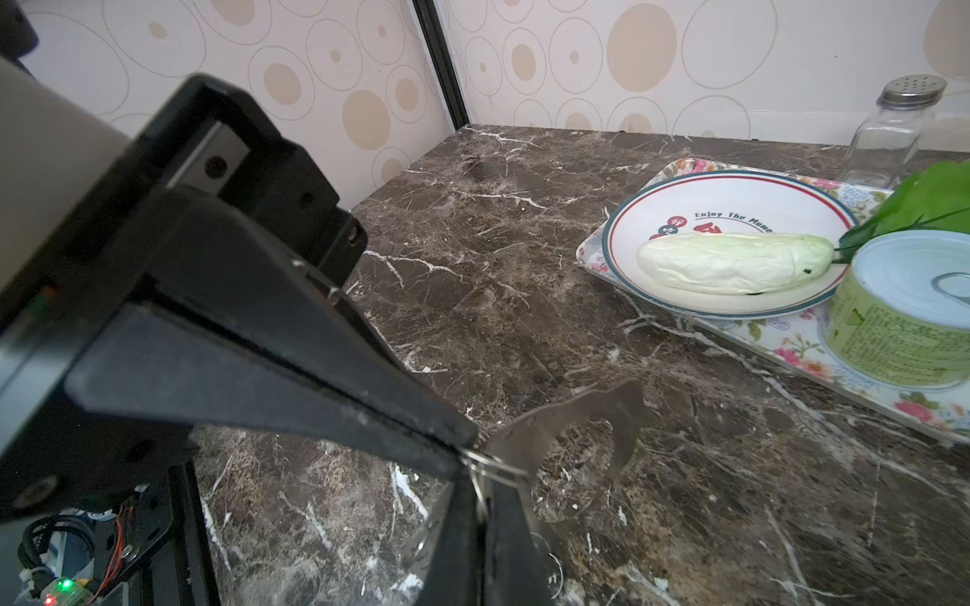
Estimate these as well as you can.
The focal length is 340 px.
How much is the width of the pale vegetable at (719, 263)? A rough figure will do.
5 centimetres

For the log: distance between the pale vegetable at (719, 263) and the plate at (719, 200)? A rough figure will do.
13 centimetres

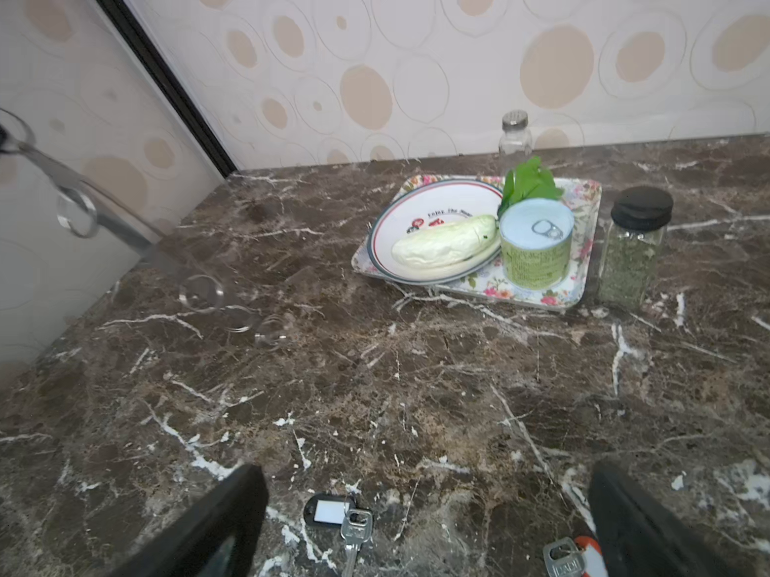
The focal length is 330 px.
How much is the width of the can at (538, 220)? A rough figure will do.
7 centimetres

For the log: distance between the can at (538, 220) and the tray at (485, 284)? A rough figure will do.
9 centimetres

